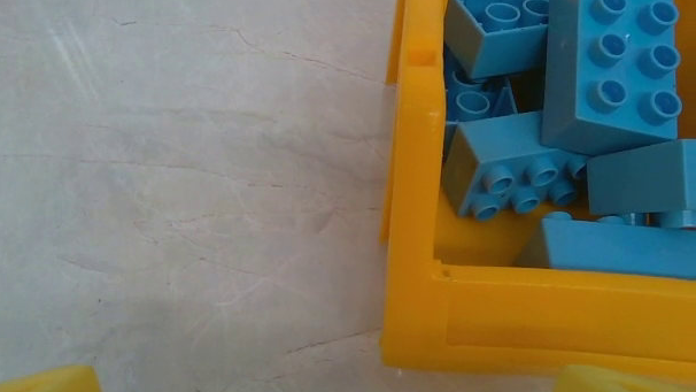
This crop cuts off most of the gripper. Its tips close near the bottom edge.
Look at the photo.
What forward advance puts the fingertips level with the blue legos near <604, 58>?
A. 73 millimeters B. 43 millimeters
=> A
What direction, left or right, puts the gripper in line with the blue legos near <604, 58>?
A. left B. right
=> B
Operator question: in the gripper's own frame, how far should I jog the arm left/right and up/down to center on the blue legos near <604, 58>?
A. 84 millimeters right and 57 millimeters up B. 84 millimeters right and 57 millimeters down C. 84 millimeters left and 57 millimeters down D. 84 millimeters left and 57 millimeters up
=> A
